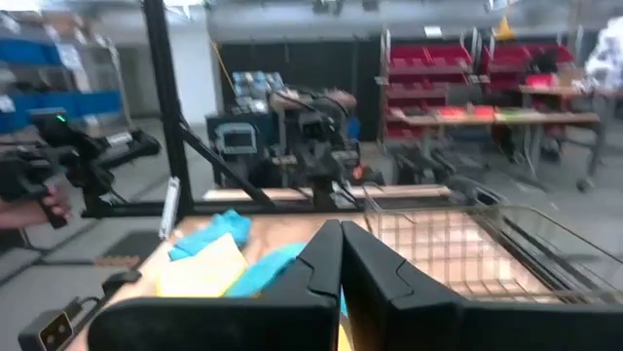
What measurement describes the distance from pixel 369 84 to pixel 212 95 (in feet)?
6.844

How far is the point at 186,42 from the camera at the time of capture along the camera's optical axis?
406.9 centimetres

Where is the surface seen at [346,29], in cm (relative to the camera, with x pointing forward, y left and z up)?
(416.6, -42.4, 195.6)

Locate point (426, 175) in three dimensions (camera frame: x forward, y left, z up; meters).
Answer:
(2.344, -0.840, 0.010)

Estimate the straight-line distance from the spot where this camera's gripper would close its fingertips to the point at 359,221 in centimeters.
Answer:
66.1

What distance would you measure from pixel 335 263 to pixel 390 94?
4279 mm

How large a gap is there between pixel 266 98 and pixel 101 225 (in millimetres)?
1922

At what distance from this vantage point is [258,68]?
403.3 cm

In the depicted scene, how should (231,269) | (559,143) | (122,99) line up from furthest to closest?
(122,99) → (559,143) → (231,269)

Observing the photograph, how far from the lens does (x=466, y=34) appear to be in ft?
13.813

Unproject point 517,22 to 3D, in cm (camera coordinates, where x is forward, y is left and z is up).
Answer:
(420.6, -274.2, 208.0)

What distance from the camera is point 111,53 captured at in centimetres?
409.2

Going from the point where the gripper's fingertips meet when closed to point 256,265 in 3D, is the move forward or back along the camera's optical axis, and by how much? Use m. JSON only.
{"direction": "forward", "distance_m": 0.412}

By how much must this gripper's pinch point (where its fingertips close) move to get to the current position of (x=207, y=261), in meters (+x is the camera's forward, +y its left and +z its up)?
(0.428, 0.192, -0.126)

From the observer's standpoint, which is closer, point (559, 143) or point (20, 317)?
point (20, 317)

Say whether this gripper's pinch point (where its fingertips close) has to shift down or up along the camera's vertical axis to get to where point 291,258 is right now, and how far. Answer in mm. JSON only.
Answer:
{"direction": "down", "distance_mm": 107}

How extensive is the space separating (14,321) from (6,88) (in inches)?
96.22

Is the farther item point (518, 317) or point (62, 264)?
point (62, 264)

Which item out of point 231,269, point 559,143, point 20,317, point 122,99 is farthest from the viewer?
point 122,99

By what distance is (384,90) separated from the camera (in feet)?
13.455

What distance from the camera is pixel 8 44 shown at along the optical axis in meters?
3.091

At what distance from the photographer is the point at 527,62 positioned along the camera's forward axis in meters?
4.029

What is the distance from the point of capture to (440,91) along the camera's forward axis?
407.1cm

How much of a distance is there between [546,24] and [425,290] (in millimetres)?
5575

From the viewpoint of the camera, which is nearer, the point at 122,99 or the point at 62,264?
the point at 62,264

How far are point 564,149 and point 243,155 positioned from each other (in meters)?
3.636

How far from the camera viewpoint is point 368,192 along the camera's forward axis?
35.62 inches
